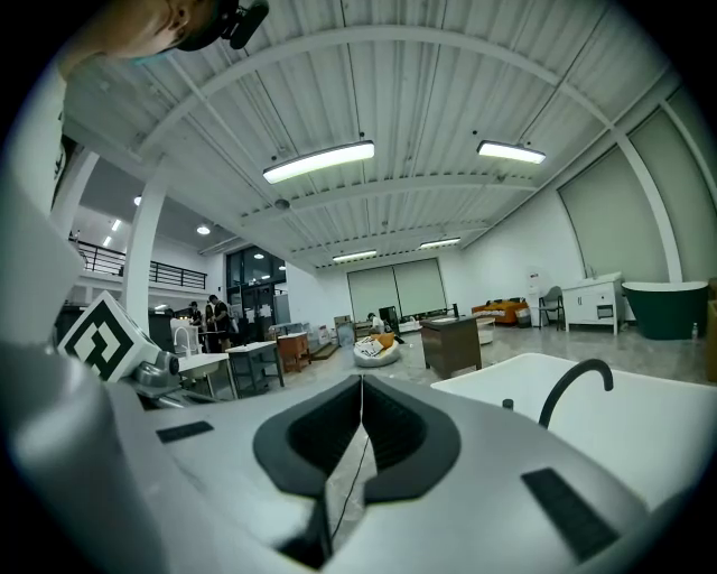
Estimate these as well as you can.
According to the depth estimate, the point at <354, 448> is 1.03 metres from the camera.
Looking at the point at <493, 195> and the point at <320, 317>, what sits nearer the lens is the point at <493, 195>.
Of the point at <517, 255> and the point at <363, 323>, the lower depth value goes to the point at <517, 255>.
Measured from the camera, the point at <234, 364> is 1.95 metres away.
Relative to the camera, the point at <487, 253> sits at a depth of 4.44 metres.
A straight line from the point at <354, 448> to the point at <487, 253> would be 5.70 metres long.
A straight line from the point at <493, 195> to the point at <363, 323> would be 4.99 metres long.
